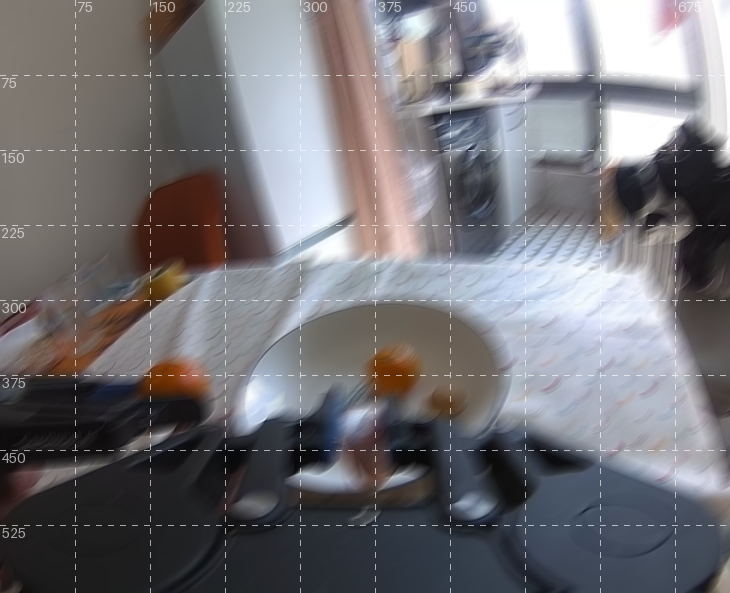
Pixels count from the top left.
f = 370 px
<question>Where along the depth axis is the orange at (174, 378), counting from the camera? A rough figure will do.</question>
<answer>approx. 19 cm</answer>
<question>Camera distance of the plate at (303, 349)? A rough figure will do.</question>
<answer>approx. 35 cm</answer>
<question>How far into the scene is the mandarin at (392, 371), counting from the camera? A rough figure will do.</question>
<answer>approx. 28 cm</answer>
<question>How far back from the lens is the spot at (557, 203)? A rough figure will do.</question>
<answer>approx. 246 cm</answer>
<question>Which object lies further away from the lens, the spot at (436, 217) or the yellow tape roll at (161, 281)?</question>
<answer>the spot at (436, 217)</answer>
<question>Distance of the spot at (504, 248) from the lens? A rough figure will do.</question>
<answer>approx. 214 cm</answer>
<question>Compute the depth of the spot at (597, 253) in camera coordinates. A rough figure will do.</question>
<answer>approx. 187 cm</answer>
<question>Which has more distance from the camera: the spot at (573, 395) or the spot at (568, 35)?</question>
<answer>the spot at (568, 35)</answer>
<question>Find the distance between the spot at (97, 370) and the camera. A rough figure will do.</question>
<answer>approx. 43 cm</answer>
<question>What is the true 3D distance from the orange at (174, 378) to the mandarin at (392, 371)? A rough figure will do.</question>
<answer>approx. 16 cm</answer>
